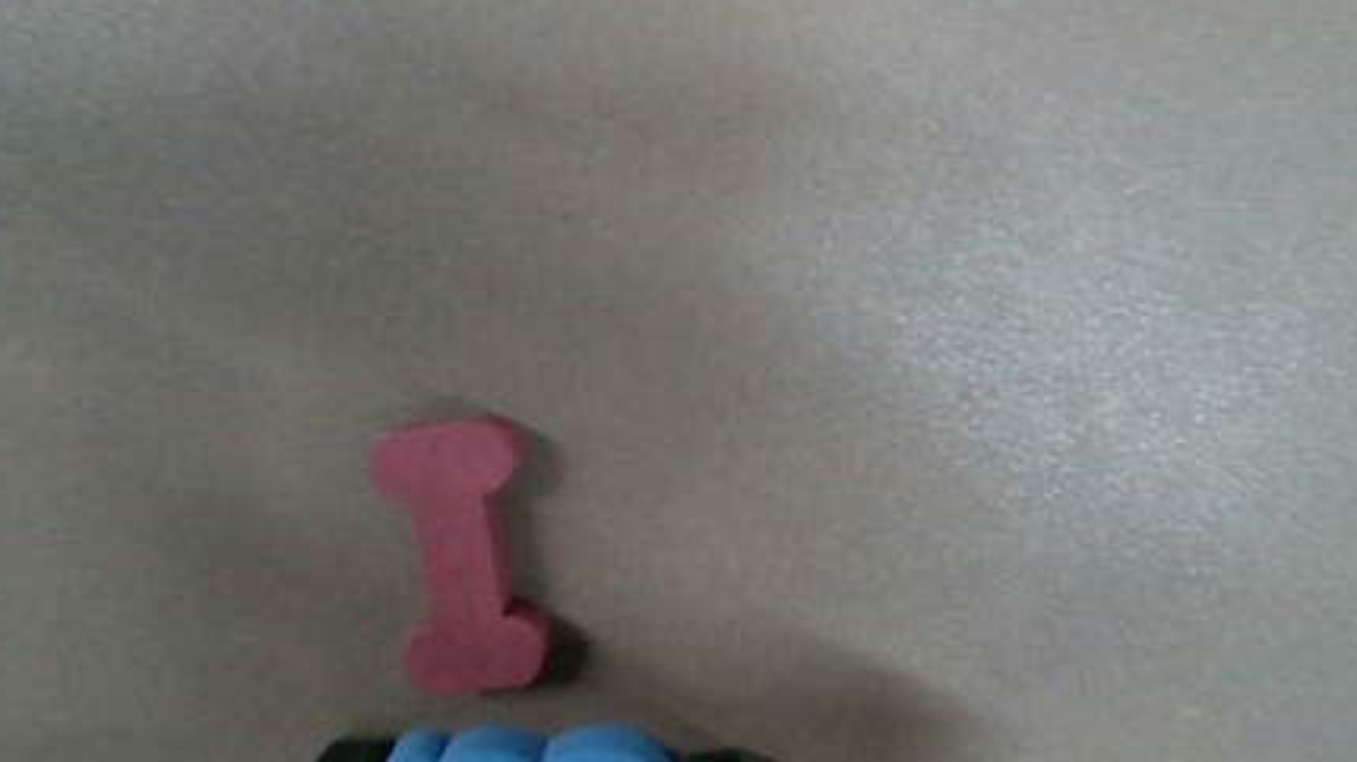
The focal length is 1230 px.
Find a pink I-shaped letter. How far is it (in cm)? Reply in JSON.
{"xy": [482, 640], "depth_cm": 13.7}
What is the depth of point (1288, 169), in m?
0.132
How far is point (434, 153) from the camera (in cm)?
13.8
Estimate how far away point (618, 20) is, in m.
0.135
